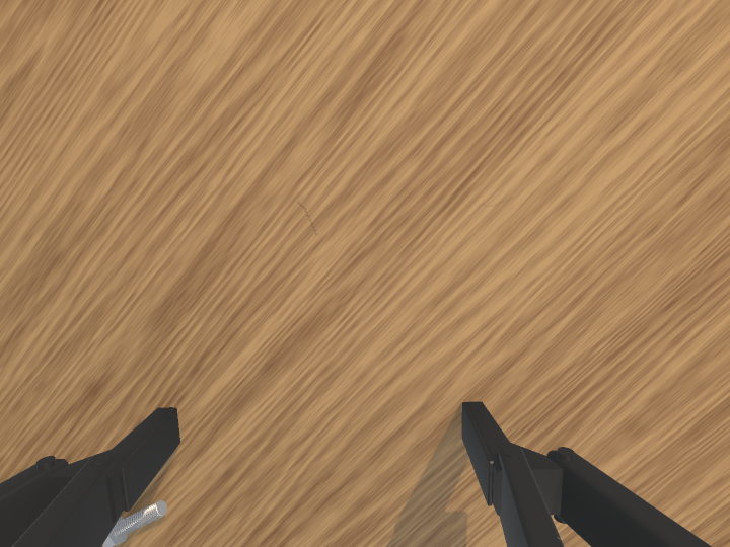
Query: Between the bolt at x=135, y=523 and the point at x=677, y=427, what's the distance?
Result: 20.8 centimetres
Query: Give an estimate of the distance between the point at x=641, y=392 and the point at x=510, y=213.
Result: 8.2 centimetres
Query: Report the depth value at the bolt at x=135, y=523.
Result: 17.2 centimetres
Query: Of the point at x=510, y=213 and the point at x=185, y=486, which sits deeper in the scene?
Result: The point at x=185, y=486
